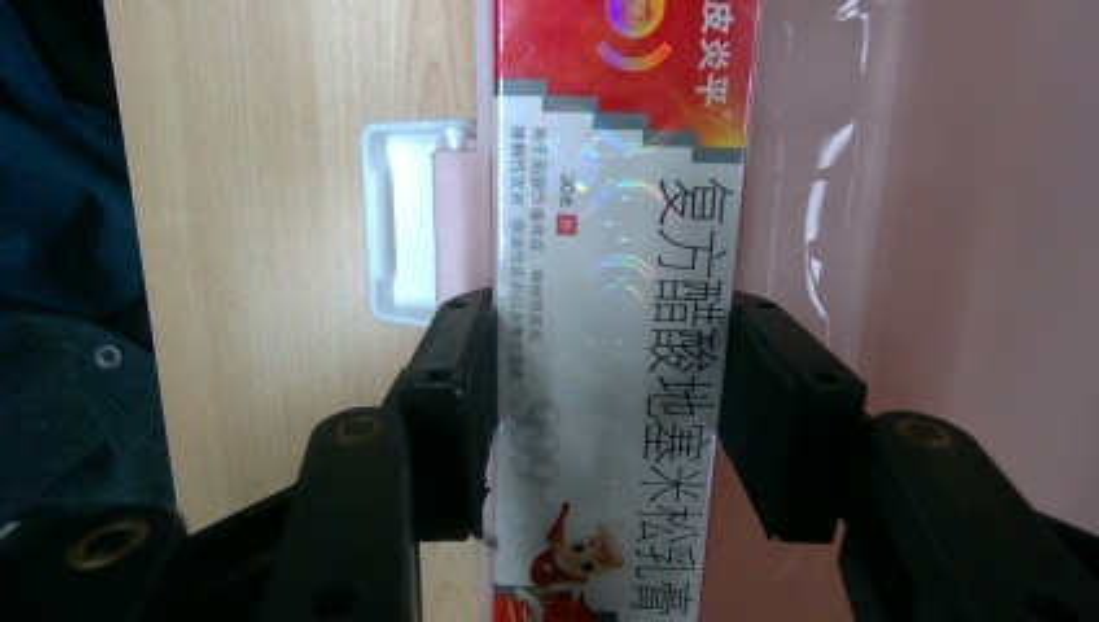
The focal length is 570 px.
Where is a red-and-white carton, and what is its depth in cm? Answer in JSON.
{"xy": [618, 299], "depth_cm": 9.4}
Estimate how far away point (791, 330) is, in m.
0.087
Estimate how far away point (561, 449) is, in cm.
10.0
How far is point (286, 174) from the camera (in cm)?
22.8
